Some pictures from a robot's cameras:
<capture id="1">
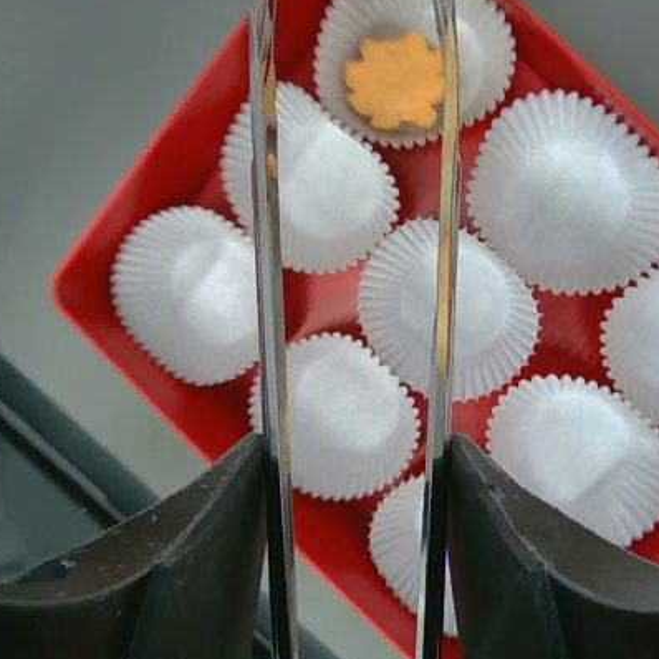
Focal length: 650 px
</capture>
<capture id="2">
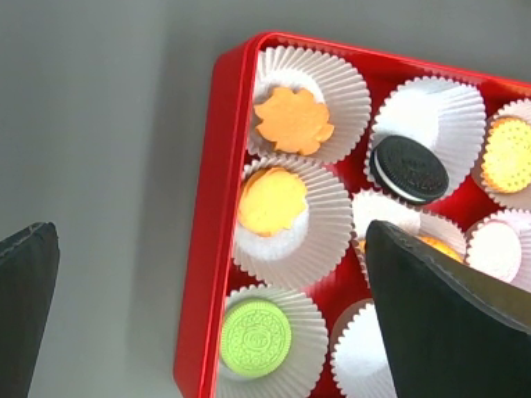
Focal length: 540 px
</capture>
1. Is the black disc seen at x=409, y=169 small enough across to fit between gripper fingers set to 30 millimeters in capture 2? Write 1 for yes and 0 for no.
0
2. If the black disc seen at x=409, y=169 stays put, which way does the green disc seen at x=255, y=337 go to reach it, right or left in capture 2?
Right.
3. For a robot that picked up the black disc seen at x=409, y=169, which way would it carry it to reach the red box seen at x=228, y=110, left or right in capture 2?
Left.
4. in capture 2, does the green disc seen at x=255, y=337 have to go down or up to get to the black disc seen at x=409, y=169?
Up.
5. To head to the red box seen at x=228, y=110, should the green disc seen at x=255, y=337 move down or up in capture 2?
Up.
